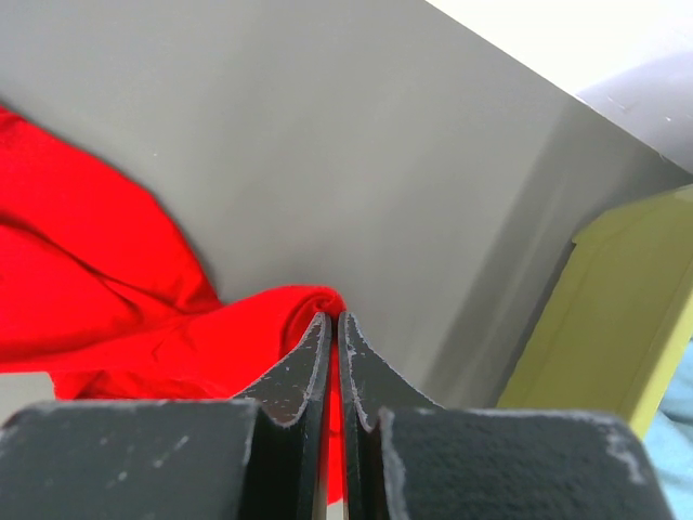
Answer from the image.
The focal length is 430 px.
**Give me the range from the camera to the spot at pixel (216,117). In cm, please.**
Depth: 34.2 cm.

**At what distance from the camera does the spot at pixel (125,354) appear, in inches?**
I'd say 11.7 in.

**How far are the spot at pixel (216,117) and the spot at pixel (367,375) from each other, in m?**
0.309 m

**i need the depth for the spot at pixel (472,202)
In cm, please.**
Close to 37.0 cm.

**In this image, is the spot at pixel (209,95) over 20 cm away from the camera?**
Yes

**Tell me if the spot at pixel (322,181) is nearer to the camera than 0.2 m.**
No

